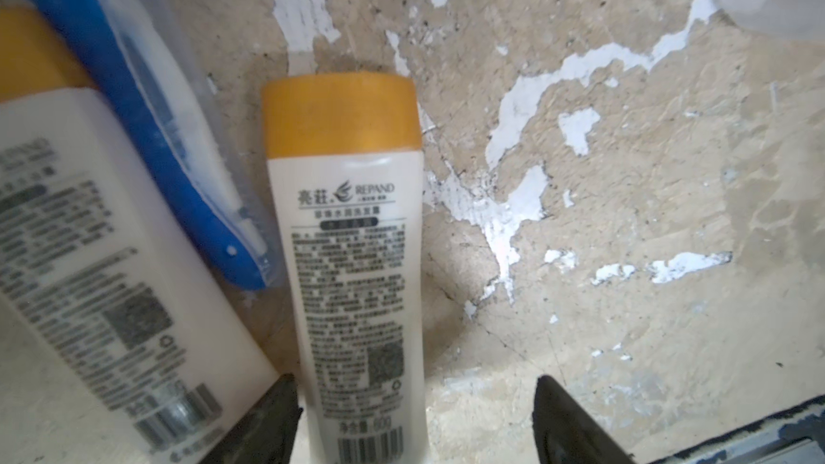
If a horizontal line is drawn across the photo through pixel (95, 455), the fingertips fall above it.
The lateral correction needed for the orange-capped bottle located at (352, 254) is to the left.
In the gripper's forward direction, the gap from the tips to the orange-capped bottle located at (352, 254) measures 0.007 meters.
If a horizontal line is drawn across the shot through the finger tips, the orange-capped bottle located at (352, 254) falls above it.
